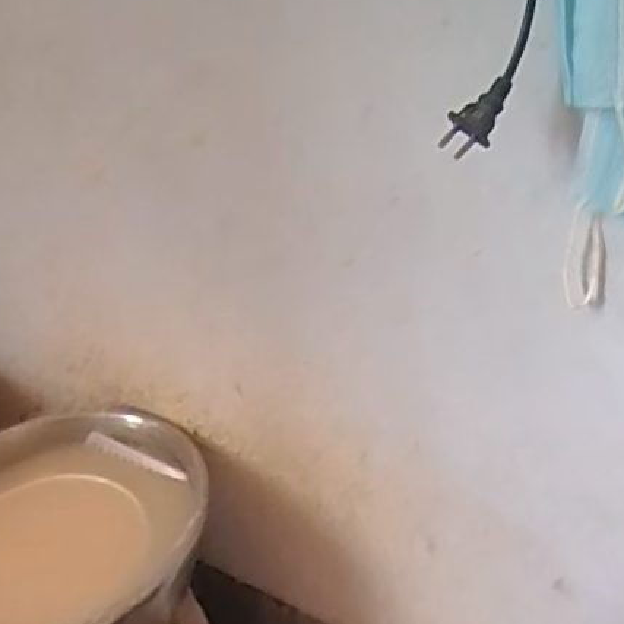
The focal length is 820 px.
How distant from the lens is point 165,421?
2.799 ft

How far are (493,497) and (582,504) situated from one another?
0.070 meters

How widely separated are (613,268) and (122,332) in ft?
1.748

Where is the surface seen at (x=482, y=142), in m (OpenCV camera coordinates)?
(0.095, -0.094, 0.448)

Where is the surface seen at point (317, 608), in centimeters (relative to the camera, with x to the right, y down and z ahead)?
(0.5, 30.7, 88.3)

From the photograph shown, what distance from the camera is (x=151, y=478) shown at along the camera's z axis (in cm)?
82.4

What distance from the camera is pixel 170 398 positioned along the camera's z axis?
84.2 centimetres

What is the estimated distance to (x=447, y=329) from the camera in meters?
0.606

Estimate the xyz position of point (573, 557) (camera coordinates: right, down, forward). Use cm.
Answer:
(19.2, 17.9, 62.5)

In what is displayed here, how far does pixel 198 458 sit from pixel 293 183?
1.009 ft

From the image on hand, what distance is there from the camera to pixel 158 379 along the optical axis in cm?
84.9

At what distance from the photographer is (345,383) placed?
69.0cm

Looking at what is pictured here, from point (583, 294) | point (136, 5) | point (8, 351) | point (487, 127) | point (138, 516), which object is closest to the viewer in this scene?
point (487, 127)

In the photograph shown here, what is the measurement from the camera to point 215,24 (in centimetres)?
56.9

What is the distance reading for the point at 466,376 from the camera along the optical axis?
61.3 centimetres

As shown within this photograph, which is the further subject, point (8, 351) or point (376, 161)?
point (8, 351)

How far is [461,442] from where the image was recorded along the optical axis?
2.083 feet

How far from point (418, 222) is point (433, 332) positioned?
0.297ft

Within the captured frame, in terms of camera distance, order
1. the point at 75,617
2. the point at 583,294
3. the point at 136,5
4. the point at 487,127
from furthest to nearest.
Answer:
the point at 75,617
the point at 136,5
the point at 583,294
the point at 487,127

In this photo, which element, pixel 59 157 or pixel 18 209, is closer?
pixel 59 157

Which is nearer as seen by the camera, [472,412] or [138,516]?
[472,412]

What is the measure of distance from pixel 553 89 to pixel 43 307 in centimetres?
67.8

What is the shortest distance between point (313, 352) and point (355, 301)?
73 mm
